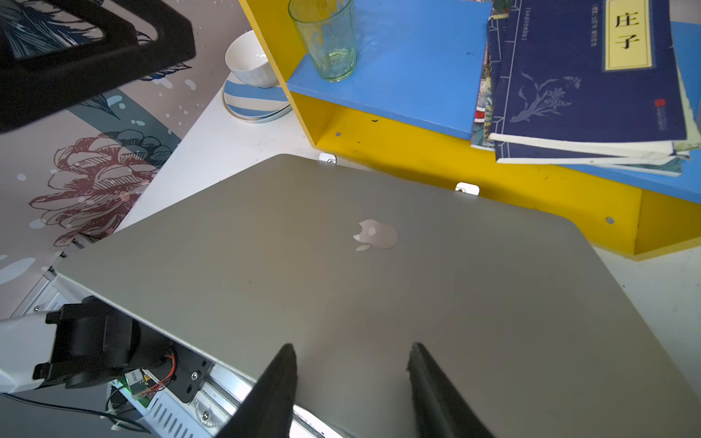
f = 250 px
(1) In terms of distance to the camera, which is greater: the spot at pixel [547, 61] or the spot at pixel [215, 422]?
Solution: The spot at pixel [215, 422] is more distant.
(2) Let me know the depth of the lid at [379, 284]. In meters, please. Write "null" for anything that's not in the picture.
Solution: Roughly 0.143 m.
